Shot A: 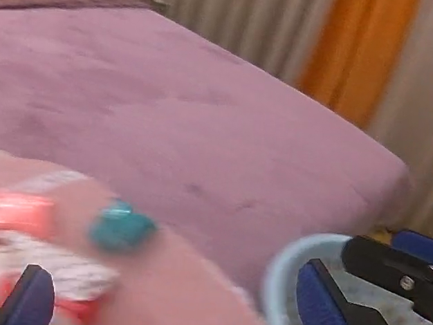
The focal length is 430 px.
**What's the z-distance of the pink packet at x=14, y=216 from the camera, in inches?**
~12.8 inches

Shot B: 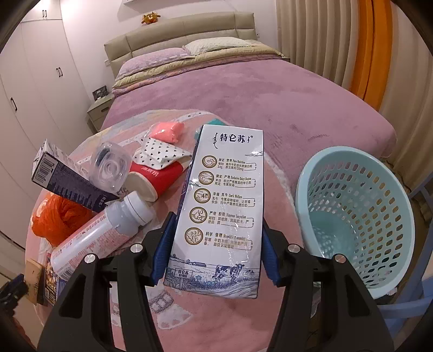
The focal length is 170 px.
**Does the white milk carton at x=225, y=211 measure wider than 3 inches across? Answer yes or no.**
no

